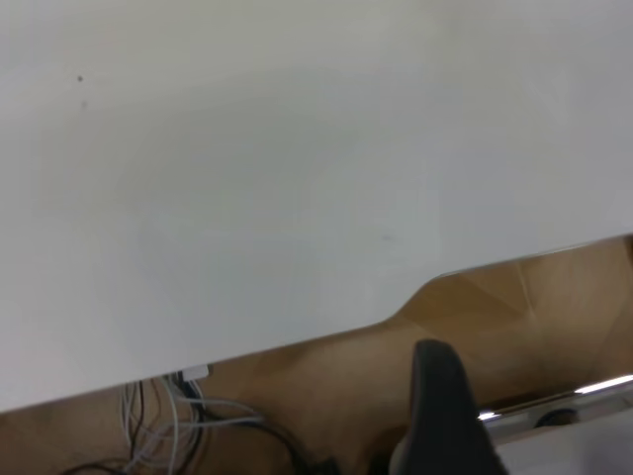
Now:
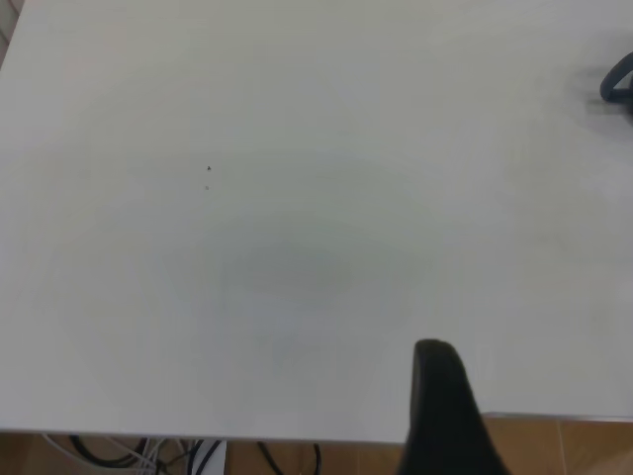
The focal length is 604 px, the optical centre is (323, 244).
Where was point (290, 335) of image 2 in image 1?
[224, 251]
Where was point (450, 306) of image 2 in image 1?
[382, 179]
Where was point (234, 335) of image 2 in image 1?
[165, 266]
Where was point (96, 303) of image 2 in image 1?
[3, 267]
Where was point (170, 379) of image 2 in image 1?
[110, 327]
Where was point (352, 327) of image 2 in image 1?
[287, 226]
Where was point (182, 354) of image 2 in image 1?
[115, 299]
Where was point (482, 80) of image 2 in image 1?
out of view
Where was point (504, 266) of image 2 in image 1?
[430, 122]
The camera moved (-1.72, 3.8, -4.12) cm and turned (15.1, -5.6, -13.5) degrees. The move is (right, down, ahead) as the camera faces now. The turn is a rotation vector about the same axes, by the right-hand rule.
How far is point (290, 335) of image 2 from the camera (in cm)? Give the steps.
Match in image 1: (224, 251)
Lens distortion: small
Without the rotation = (224, 251) rotated by (-15.1, 5.6, 13.5) degrees = (263, 395)
Disparity in y = 395 - 335 = 60 px
Pixels from centre = 395 - 244 = 151 px
Depth = (focal length * move down - pixels from centre * move ahead) / disparity = (604 * 3.8 - 151 * (-4.12)) / 60 = (2295.2 - (-622.12)) / 60 = 2917.32 / 60 = 48.6 cm
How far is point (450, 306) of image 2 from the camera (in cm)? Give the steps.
Match in image 1: (382, 179)
Lens distortion: small
Without the rotation = (382, 179) rotated by (-15.1, 5.6, 13.5) degrees = (438, 361)
Disparity in y = 361 - 306 = 55 px
Pixels from centre = 361 - 244 = 117 px
Depth = (focal length * move down - pixels from centre * move ahead) / disparity = (604 * 3.8 - 117 * (-4.12)) / 55 = (2295.2 - (-482.04)) / 55 = 2777.24 / 55 = 50.5 cm
